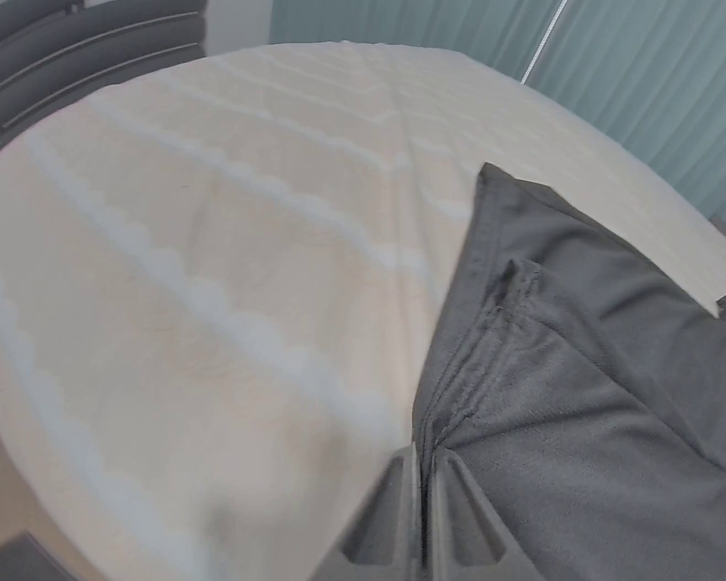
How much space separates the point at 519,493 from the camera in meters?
0.077

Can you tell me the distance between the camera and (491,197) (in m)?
0.198

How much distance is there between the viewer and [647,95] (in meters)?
0.756

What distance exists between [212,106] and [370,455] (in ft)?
0.995

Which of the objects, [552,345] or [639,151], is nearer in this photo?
[552,345]

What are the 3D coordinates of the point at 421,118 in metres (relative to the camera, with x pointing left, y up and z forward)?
(-0.059, 0.193, 0.289)

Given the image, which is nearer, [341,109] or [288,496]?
[288,496]

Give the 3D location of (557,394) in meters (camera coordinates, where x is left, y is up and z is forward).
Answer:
(-0.083, -0.046, 0.101)

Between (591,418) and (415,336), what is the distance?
0.299 feet

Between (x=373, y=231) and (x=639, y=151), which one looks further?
(x=639, y=151)

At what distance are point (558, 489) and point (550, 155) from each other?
412 millimetres

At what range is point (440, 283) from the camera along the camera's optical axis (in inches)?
5.68

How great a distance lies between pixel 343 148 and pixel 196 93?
18.3cm

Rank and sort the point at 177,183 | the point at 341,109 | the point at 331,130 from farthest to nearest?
1. the point at 341,109
2. the point at 331,130
3. the point at 177,183

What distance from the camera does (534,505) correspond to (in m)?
0.074

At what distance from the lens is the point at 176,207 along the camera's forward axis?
0.146 meters

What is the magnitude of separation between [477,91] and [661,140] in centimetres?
130.3

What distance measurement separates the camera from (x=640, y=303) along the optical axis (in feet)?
0.497

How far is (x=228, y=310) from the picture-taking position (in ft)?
0.382

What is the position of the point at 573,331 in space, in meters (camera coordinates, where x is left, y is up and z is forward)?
(-0.108, -0.021, 0.123)

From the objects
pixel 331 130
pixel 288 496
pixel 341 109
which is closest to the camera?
pixel 288 496

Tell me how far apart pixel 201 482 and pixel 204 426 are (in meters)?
0.019

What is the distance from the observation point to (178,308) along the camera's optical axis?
0.112 metres
